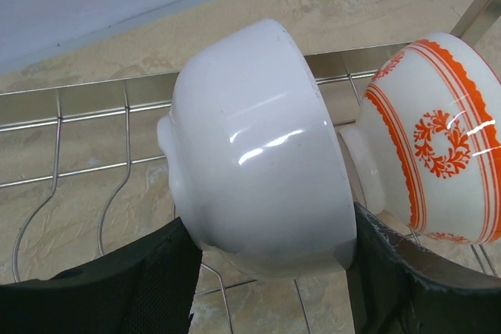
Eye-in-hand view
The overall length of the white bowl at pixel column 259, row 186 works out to 8.3 cm.
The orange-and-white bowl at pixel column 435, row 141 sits 12.9 cm from the camera.
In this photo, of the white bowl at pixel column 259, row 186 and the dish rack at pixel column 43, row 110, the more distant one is the dish rack.
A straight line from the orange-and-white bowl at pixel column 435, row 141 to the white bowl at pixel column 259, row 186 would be 7.6 cm long.
